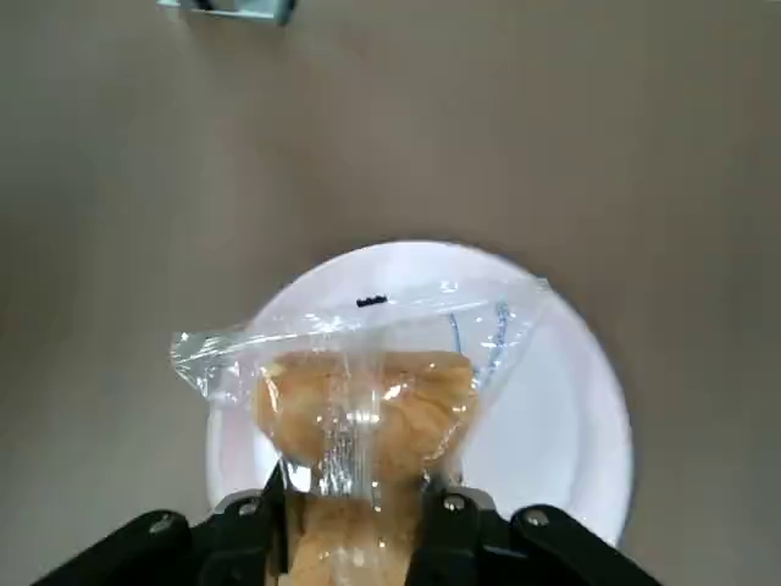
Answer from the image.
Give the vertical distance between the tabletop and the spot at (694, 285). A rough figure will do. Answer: About 0 inches
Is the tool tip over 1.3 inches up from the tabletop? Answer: Yes
